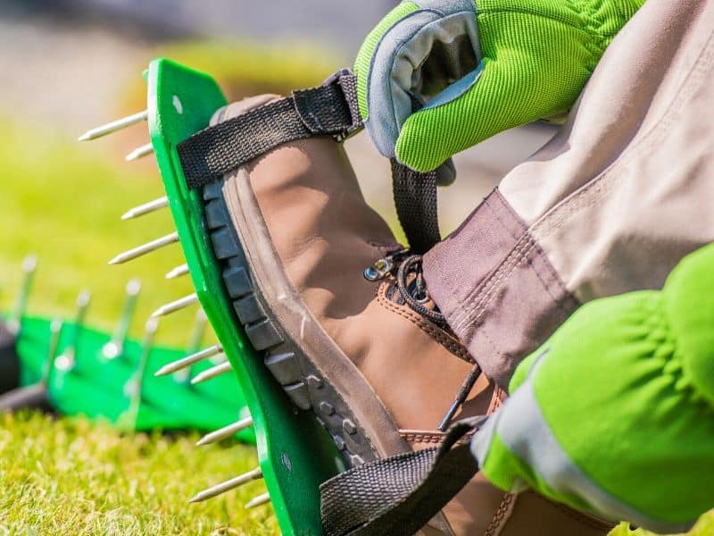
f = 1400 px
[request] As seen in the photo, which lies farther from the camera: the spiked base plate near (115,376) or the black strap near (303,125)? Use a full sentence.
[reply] Of the spiked base plate near (115,376) and the black strap near (303,125), the more remote from the camera is the spiked base plate.
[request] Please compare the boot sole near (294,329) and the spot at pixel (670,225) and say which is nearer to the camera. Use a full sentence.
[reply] Of the boot sole near (294,329) and the spot at pixel (670,225), the lower depth value goes to the spot at pixel (670,225).
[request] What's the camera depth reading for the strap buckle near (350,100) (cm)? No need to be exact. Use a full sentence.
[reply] As far as I can tell, the strap buckle near (350,100) is 76 cm from the camera.
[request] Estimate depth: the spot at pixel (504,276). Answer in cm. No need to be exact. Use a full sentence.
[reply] The spot at pixel (504,276) has a depth from the camera of 66 cm.
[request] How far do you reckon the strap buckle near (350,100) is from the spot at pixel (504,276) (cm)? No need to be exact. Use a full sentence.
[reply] The strap buckle near (350,100) and the spot at pixel (504,276) sit about 16 cm from each other.
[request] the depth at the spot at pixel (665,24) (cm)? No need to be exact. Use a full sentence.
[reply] As far as I can tell, the spot at pixel (665,24) is 65 cm from the camera.
